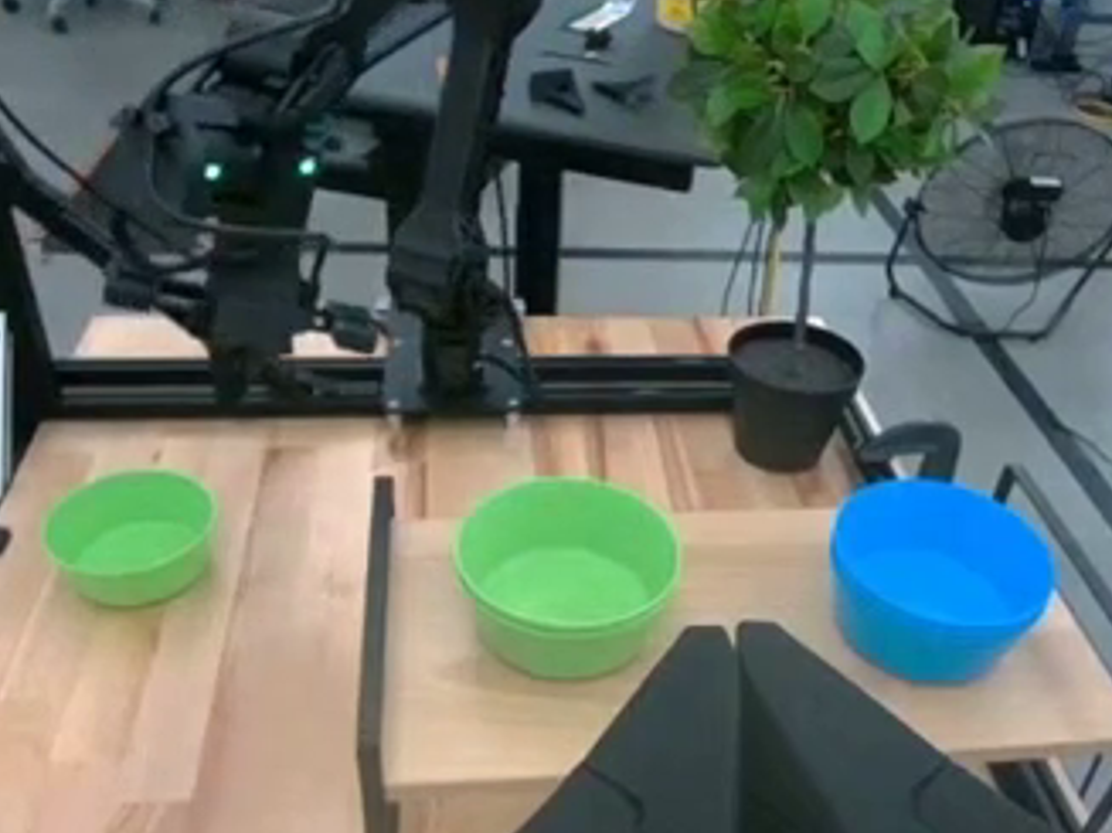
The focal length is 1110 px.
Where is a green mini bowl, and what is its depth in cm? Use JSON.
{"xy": [130, 528], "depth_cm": 82.9}
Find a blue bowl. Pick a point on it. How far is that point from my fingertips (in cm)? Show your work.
Where the fingertips would meet: at (737, 670), depth: about 10.9 cm
Blue bowl: at (947, 566), depth: about 62.8 cm
Forward = object depth - fingertip depth = 62.8 - 10.9 = 51.9 cm
Right of the fingertips: about 17.0 cm
Down from the fingertips: about 2.9 cm
Straight-line distance = sqrt(forward^2 + right^2 + down^2) = sqrt(51.9^2 + 17.0^2 + 2.9^2) = 54.7 cm
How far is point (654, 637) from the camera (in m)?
0.602
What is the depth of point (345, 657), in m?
0.764
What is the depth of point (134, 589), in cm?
76.9
